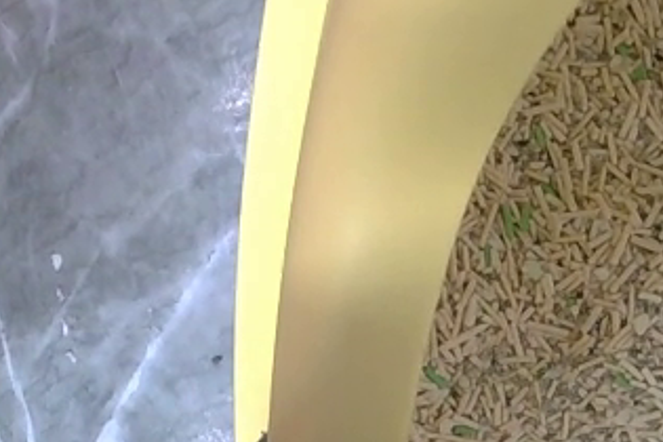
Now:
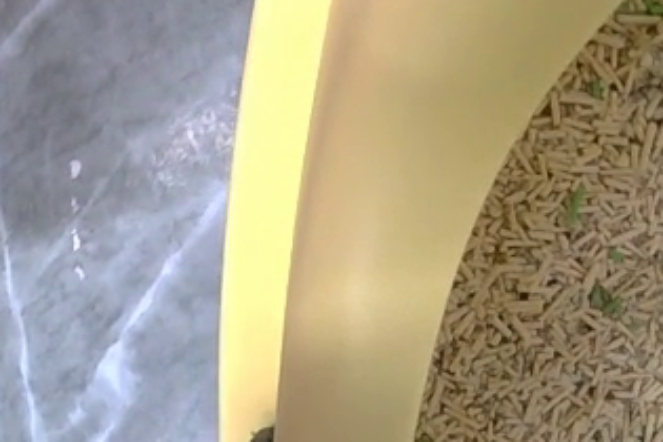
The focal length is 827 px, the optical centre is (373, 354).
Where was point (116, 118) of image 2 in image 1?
[90, 213]
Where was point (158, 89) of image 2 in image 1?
[126, 183]
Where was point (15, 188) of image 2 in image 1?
[5, 281]
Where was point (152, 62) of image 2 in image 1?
[117, 157]
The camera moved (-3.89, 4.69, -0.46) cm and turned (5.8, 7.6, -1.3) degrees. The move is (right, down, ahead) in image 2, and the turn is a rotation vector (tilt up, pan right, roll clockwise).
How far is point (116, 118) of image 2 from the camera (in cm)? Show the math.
In image 1: (90, 213)
Lens distortion: small
Corrected for the turn = (90, 213) rotated by (-5.8, -7.6, 1.3) degrees = (-32, 285)
Disparity in y = 285 − 118 = 167 px
Pixels from centre = 285 − 354 = -69 px
Depth = (focal length × move down − pixels from centre × move ahead) ÷ disparity = (827 × 4.69 − (-69) × (-0.46)) ÷ 167 = (3878.63 − 31.74) ÷ 167 = 3846.89 ÷ 167 = 23.0 cm
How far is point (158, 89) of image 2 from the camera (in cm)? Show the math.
In image 1: (126, 183)
Lens distortion: small
Corrected for the turn = (126, 183) rotated by (-5.8, -7.6, 1.3) degrees = (9, 256)
Disparity in y = 256 − 89 = 167 px
Pixels from centre = 256 − 354 = -98 px
Depth = (focal length × move down − pixels from centre × move ahead) ÷ disparity = (827 × 4.69 − (-98) × (-0.46)) ÷ 167 = (3878.63 − 45.08) ÷ 167 = 3833.55 ÷ 167 = 23.0 cm
